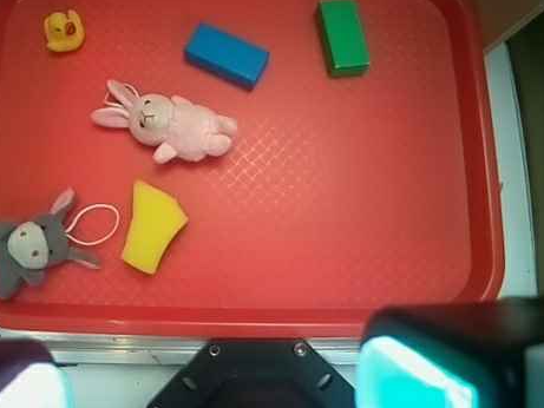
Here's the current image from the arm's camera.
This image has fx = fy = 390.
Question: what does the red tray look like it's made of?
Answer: The red tray looks like it's made of plastic.

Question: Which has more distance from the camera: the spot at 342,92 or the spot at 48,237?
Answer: spot at 342,92

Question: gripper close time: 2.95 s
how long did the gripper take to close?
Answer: The gripper took 2.95 s to close.

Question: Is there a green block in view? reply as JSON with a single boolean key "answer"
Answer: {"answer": true}

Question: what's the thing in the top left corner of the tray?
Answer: It's a small yellow rubber duck.

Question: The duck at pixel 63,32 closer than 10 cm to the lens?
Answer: No.

